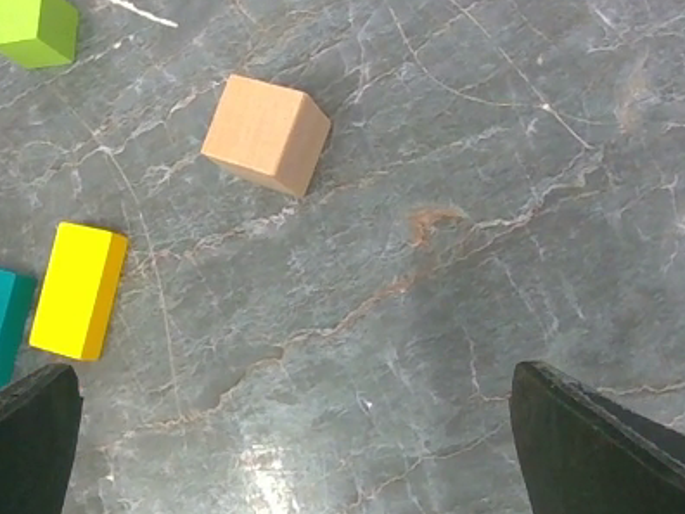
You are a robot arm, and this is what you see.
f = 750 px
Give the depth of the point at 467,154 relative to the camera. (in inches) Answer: Estimated at 10.2 in.
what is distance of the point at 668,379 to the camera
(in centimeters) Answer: Roughly 22.9 cm.
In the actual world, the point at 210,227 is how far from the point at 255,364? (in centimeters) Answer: About 5.5 cm, straight-line.
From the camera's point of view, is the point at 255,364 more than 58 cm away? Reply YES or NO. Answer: NO
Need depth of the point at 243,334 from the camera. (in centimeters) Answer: 27.0 cm or so.
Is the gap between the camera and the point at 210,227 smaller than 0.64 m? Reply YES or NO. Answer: YES
